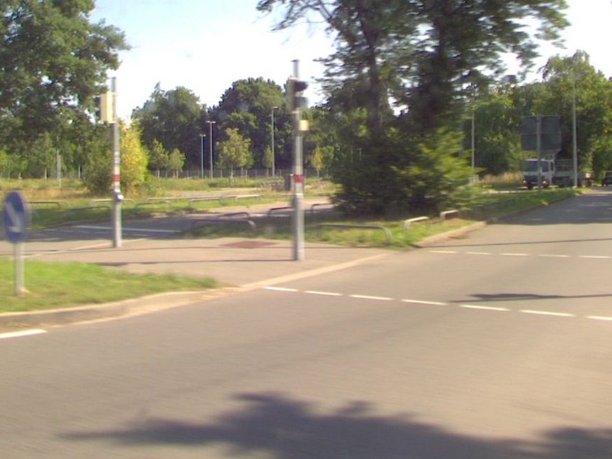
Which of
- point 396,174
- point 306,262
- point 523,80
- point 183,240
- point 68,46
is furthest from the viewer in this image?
point 68,46

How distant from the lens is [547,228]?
66.3ft

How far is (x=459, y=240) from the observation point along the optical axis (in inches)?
668

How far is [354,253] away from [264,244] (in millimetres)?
2221

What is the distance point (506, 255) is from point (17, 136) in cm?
3123

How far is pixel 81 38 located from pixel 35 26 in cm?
569

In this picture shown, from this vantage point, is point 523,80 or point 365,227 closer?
point 365,227

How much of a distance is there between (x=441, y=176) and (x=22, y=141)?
2625 cm

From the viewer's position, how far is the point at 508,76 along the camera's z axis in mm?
22719

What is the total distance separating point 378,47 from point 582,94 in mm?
59721

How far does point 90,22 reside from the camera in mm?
38840

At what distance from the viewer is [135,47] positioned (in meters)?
41.8

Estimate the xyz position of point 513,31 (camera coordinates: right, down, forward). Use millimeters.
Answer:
(6659, -6155, 22584)

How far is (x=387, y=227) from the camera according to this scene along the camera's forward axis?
17954mm

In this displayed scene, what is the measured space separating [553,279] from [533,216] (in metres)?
16.2

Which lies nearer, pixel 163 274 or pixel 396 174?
pixel 163 274

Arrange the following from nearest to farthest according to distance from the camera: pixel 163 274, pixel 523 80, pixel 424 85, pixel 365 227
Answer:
pixel 163 274 < pixel 365 227 < pixel 424 85 < pixel 523 80

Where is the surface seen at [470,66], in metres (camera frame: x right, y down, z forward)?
(5.01, -4.83, 21.44)

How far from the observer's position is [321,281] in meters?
10.3

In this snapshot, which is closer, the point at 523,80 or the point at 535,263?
the point at 535,263

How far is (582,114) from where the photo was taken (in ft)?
248

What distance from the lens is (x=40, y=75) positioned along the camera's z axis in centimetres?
3832

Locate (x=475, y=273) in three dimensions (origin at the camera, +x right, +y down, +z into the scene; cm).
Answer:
(263, 64, 1124)
